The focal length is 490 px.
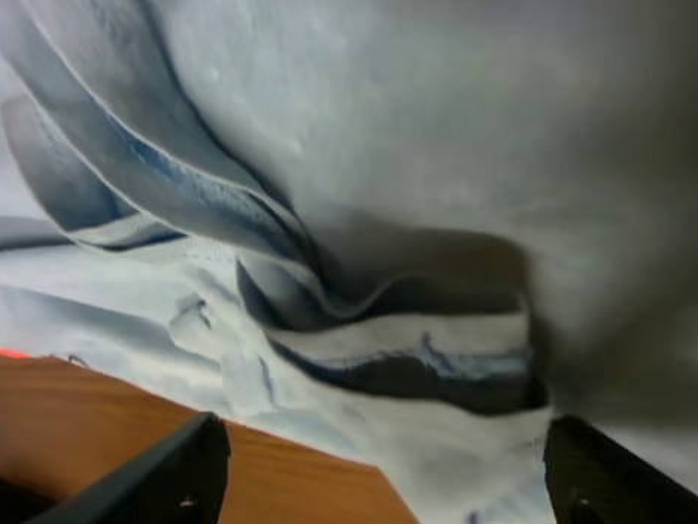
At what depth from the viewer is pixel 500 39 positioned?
75 millimetres

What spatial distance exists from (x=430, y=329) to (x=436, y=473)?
0.046 metres

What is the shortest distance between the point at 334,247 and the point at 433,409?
1.67 inches

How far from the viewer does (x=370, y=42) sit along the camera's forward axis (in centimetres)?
8.3

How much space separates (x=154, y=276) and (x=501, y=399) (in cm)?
10.7

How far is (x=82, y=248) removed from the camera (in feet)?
0.519

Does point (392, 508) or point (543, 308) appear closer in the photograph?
point (543, 308)

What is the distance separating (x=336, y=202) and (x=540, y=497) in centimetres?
8.6

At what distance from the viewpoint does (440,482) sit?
0.402 feet

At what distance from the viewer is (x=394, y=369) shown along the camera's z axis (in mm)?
110

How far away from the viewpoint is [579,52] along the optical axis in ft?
0.232

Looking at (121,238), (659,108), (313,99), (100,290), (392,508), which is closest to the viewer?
(659,108)

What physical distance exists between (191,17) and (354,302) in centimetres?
6.7

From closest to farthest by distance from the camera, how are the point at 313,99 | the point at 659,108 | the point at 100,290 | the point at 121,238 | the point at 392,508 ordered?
the point at 659,108
the point at 313,99
the point at 121,238
the point at 100,290
the point at 392,508

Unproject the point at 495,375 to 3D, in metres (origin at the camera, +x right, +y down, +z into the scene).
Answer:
(0.031, 0.024, 0.100)

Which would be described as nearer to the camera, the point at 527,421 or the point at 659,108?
the point at 659,108

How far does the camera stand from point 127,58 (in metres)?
0.098

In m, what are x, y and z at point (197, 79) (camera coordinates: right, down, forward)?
(-0.031, -0.037, 0.101)

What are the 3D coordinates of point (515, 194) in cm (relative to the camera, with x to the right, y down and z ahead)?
(3.0, -1.2, 8.6)

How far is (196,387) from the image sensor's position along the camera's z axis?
0.601 feet

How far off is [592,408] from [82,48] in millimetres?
127

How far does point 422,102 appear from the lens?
8.5 cm

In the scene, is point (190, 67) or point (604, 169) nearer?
point (604, 169)
